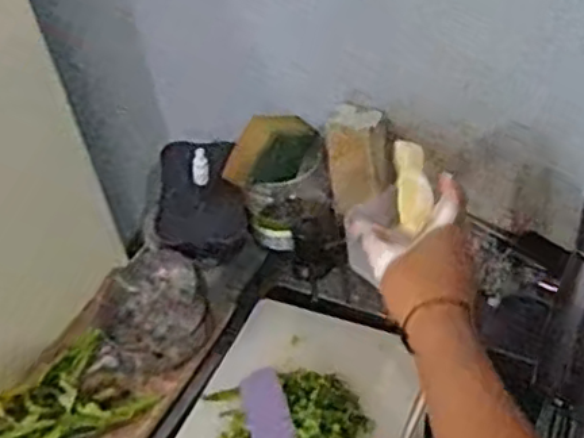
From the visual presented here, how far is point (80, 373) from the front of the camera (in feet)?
2.761

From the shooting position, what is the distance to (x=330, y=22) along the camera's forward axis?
0.798 m

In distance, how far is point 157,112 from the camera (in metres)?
0.949

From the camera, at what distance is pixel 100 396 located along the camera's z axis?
79.6cm

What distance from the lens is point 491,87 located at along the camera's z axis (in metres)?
0.722

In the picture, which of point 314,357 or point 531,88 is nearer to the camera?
point 531,88

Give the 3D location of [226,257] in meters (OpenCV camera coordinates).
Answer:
(-0.064, 0.039, 0.888)

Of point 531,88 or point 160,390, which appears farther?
point 160,390

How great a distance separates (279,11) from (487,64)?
238 mm

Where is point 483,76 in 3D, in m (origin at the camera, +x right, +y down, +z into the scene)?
(0.186, -0.139, 0.722)

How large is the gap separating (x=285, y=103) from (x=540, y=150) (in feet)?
0.954

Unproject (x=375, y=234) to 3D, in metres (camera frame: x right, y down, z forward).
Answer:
(0.066, 0.011, 0.601)

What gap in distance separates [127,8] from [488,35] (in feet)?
1.352

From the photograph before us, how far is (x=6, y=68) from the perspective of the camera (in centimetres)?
74.7

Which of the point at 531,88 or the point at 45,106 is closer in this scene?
the point at 531,88

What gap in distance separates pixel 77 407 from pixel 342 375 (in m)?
0.239

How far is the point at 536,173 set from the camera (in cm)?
77.0

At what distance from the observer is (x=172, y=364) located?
2.695 ft

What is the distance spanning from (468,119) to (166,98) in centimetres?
36.3

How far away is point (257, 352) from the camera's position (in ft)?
2.665

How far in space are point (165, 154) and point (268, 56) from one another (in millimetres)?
174
